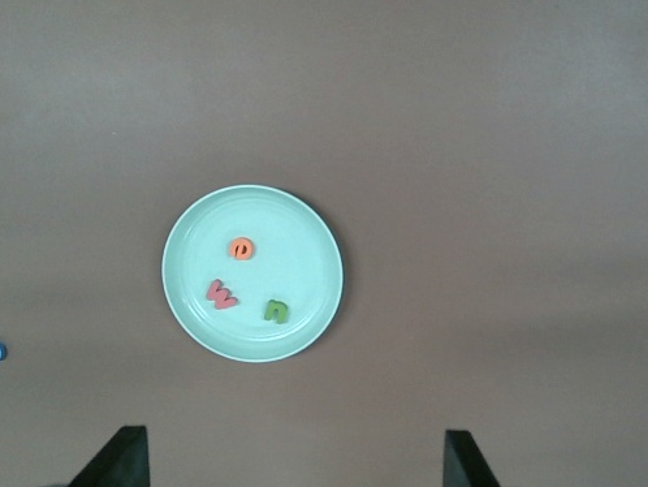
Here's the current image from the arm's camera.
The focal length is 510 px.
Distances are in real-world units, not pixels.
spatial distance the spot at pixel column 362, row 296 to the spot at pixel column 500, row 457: 25.8 cm
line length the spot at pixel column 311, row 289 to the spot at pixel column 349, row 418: 16.5 cm
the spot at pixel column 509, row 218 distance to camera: 53.5 cm
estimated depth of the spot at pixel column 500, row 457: 58.5 cm
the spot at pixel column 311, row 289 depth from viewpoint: 56.2 cm
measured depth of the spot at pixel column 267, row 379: 59.2 cm
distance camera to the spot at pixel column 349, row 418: 59.2 cm
